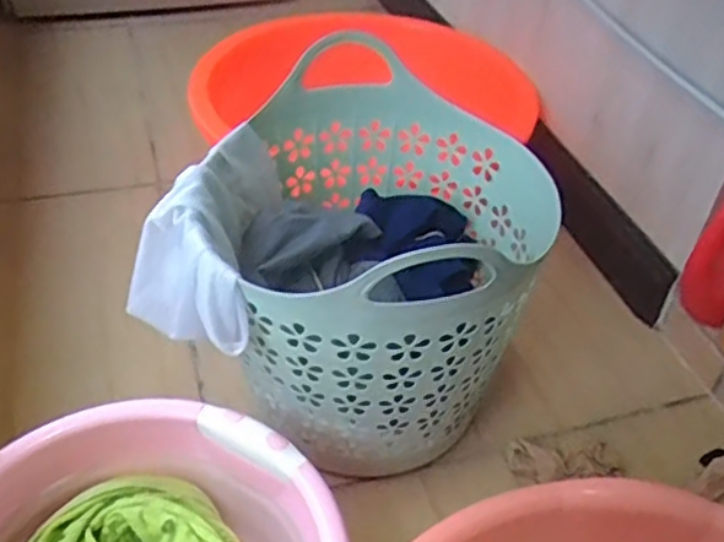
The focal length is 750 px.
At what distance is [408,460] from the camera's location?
0.809 meters

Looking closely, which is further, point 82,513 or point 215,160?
point 215,160

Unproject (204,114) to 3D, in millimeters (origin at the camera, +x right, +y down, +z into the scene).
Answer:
(-235, -233, 1120)

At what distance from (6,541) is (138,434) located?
0.445 feet

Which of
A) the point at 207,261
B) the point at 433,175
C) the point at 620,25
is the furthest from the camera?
the point at 620,25

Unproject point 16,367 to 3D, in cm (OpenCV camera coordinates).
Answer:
(-42.5, 11.8, 92.6)

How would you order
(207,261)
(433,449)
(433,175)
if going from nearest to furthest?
(207,261) < (433,449) < (433,175)

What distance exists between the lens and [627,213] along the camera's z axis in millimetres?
1083

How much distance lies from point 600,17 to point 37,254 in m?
0.860

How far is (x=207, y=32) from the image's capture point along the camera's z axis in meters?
1.704

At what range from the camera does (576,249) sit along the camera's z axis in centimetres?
110.6

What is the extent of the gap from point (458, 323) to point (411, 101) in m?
0.347

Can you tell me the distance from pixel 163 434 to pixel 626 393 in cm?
61.9

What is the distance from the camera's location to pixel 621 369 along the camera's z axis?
3.348 ft

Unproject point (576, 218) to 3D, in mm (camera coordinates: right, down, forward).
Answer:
(327, -80, 1152)

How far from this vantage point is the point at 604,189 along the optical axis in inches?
44.25

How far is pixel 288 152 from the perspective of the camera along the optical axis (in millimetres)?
866

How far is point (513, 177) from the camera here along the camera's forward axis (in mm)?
831

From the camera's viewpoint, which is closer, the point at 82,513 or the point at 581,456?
the point at 82,513

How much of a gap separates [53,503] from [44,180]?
0.719m

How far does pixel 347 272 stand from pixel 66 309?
42.4 centimetres

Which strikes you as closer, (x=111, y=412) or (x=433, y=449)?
(x=111, y=412)

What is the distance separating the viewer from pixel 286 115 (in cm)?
84.2
